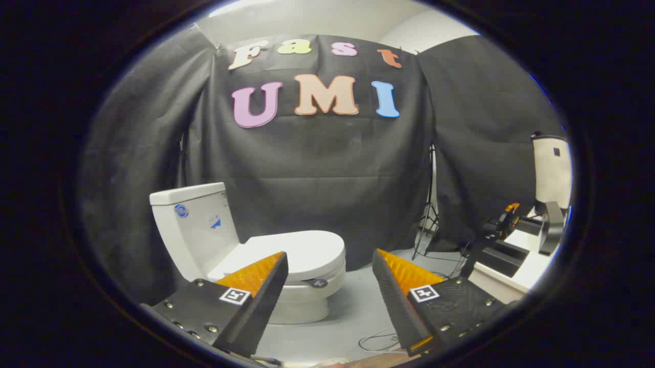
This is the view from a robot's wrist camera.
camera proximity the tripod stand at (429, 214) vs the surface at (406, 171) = surface at (406, 171)
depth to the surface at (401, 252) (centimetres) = 110.4
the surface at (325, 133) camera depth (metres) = 0.865
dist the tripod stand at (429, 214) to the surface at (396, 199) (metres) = 0.391
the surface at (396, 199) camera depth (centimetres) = 97.1
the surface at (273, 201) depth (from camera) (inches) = 33.8
